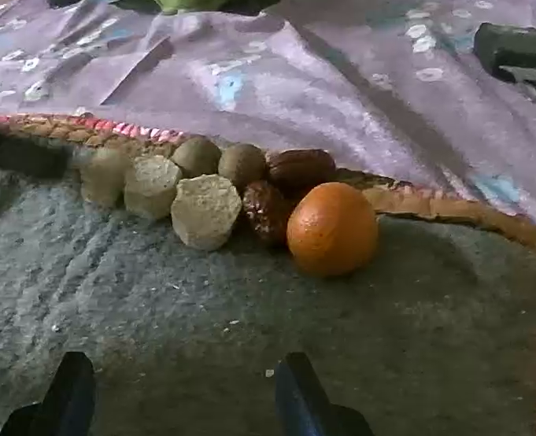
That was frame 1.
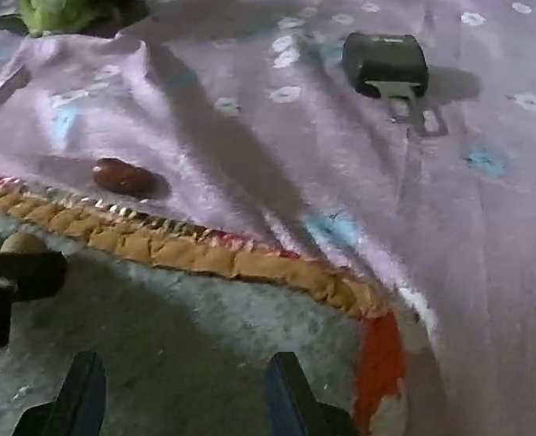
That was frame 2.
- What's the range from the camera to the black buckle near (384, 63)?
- The range from the camera to the black buckle near (384, 63) is 28.0 cm.
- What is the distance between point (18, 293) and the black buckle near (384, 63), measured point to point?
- The Euclidean distance from point (18, 293) to the black buckle near (384, 63) measures 23.6 cm.
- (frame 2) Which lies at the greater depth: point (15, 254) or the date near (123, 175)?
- Looking at point (15, 254) and the date near (123, 175), the one further back is the date near (123, 175).
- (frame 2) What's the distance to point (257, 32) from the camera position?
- The distance from the camera to point (257, 32) is 35.9 cm.
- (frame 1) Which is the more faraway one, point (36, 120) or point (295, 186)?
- Of the pair point (36, 120) and point (295, 186), the one farther out is point (36, 120).
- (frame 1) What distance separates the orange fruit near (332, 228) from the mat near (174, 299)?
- The real-world distance between the orange fruit near (332, 228) and the mat near (174, 299) is approximately 6.9 cm.
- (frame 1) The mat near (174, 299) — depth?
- The z-distance from the camera to the mat near (174, 299) is 18.8 cm.
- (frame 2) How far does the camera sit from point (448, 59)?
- The picture puts point (448, 59) at a depth of 32.9 cm.
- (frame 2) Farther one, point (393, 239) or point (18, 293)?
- Measured from the camera, the farther of point (393, 239) and point (18, 293) is point (393, 239).
